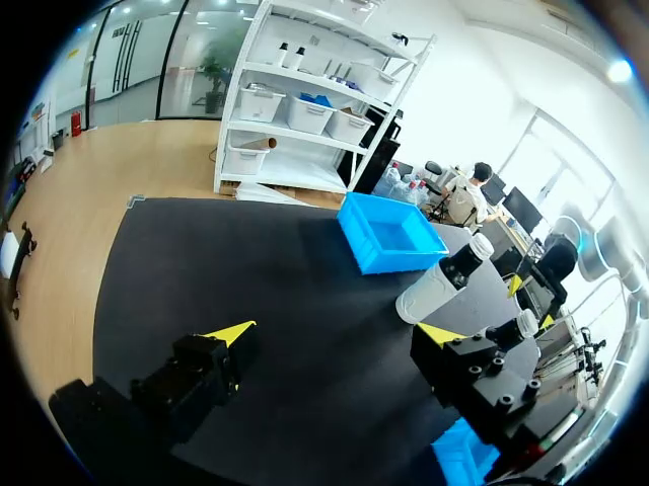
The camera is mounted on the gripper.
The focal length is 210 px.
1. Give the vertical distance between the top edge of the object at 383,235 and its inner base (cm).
6.7 cm
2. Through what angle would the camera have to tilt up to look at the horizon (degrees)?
42°
